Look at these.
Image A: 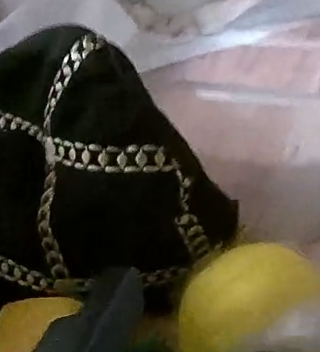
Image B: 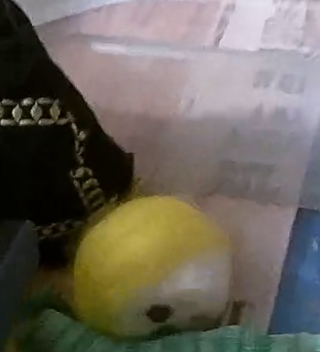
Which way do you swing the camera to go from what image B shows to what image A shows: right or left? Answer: left
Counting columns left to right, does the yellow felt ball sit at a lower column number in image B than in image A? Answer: yes
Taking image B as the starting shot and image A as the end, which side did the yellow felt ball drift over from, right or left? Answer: left
